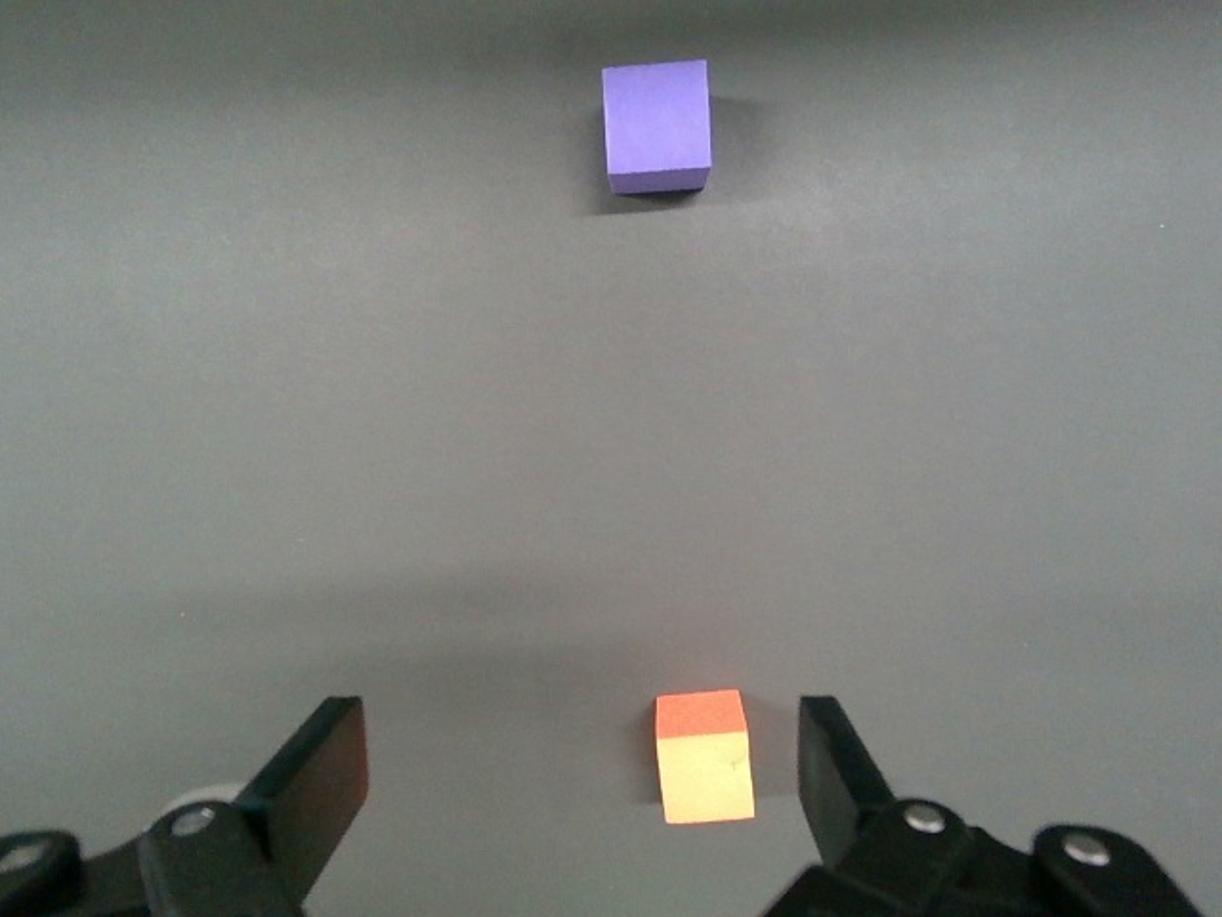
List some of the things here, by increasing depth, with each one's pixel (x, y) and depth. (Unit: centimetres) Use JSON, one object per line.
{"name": "purple cube", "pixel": [655, 117], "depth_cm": 43.0}
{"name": "orange cube", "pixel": [703, 757], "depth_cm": 48.5}

